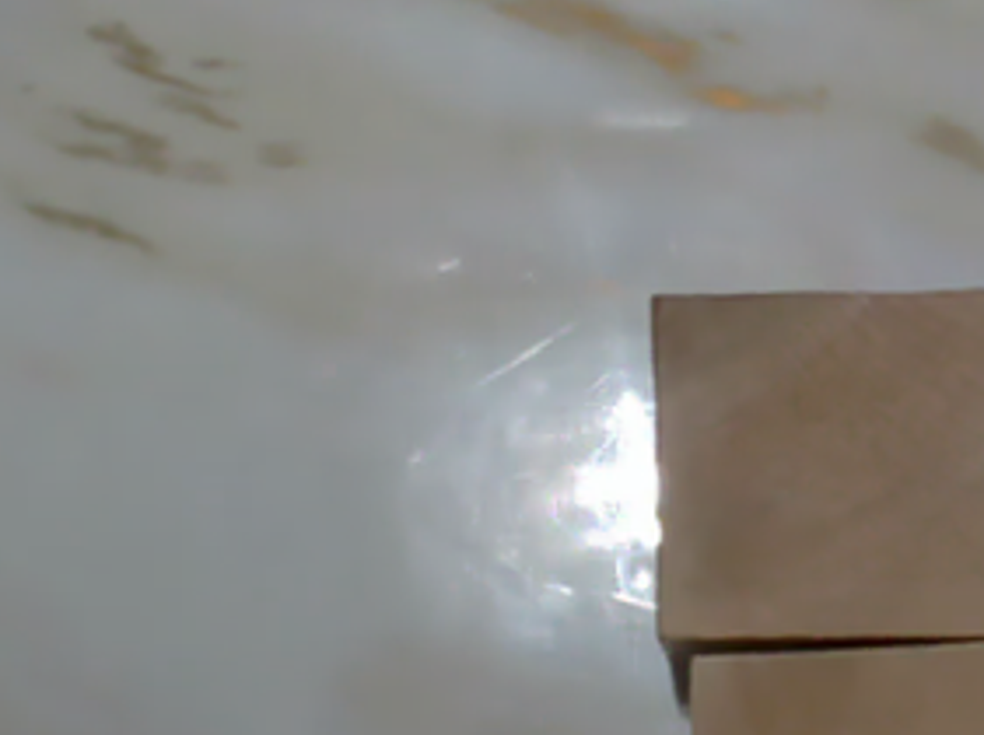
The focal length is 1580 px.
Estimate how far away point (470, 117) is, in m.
0.330
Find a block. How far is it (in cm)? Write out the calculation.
Location: (828, 393)
Edges: (822, 296), (834, 639)
Size in the image = sqrt((834 - 822)^2 + (639 - 296)^2) = 343 px
Physical size ≈ 5.7 cm
Distance = focal length * physical size / size in the image = 1580 * 5.7 / 343 = 26.3 cm
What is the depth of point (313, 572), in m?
0.321
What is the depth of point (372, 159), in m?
0.329
